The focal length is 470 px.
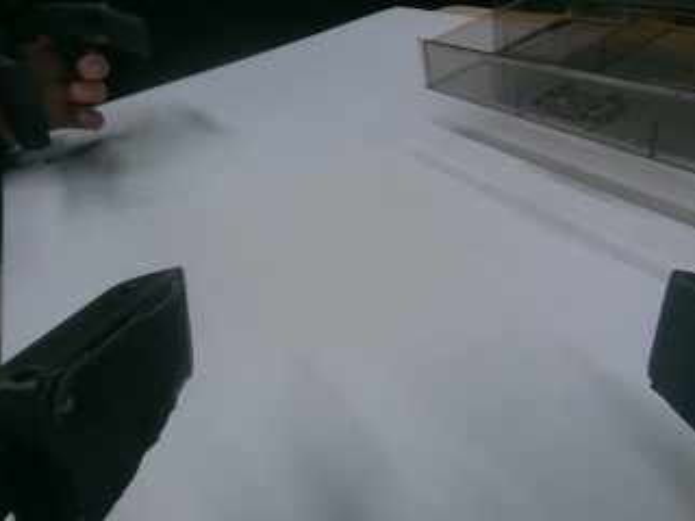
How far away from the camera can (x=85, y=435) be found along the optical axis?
6.2 centimetres

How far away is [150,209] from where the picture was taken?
0.32 m

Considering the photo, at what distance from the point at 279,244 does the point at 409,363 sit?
109 mm

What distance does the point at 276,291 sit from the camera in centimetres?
22.3

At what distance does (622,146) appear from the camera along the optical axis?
194mm

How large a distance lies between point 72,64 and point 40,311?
0.22 meters

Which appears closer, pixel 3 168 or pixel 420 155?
pixel 420 155

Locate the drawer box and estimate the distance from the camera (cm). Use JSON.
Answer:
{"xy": [661, 98], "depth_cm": 17.1}

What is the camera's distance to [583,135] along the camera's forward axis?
0.21m

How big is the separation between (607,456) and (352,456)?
3.00 inches

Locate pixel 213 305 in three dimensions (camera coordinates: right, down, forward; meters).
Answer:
(-0.062, 0.021, 0.225)

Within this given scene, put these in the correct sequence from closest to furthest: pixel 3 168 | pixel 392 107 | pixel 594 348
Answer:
1. pixel 594 348
2. pixel 392 107
3. pixel 3 168

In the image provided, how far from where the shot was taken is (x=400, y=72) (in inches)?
16.94

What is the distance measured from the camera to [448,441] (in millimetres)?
148

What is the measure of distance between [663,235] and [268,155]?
25.3 centimetres

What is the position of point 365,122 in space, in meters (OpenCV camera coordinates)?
(0.014, -0.105, 0.358)

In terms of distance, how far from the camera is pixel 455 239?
0.23 m

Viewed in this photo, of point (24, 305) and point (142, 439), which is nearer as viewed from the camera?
point (142, 439)
